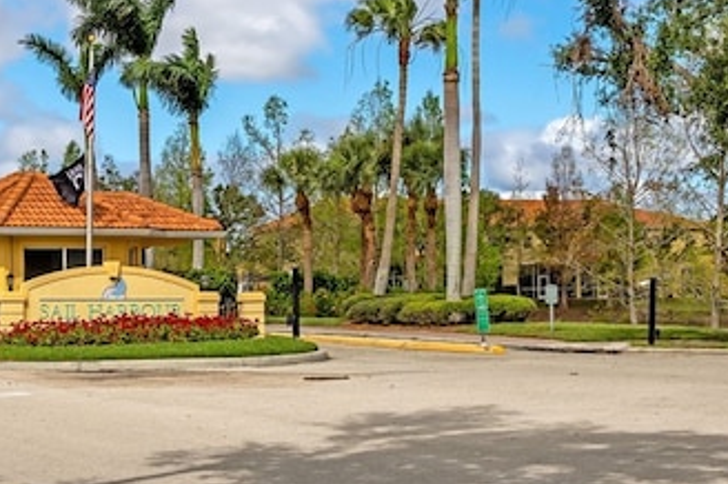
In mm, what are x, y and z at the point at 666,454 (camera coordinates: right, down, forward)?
(2753, 1929, 10912)

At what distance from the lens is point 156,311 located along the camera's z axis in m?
25.3

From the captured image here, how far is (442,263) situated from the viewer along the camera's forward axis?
64186mm

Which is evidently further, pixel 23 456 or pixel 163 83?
pixel 163 83

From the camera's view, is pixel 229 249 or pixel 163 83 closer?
pixel 163 83

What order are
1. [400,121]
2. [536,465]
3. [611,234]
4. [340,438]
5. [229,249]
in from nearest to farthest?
[536,465] → [340,438] → [400,121] → [611,234] → [229,249]

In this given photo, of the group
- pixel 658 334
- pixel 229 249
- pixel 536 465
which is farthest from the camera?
pixel 229 249

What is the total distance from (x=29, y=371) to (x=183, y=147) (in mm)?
37987

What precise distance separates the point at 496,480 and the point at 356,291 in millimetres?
37880

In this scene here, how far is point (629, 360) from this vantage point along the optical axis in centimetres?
2497

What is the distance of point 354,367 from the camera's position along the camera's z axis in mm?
22745

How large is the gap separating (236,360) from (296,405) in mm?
6988

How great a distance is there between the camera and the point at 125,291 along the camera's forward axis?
24937 millimetres

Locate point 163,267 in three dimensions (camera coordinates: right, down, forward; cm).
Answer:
(-909, 116, 5389)

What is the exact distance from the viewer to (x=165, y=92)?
4561 cm

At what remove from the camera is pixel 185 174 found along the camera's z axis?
2244 inches

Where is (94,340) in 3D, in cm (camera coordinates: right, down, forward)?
(-526, 193, 2317)

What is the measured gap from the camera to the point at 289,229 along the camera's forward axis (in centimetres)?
6168

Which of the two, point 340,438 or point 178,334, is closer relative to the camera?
point 340,438

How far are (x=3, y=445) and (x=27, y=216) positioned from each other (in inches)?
782

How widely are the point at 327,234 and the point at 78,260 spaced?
3103 centimetres

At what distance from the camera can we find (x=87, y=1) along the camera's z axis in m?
44.5

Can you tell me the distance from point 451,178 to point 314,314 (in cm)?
1306
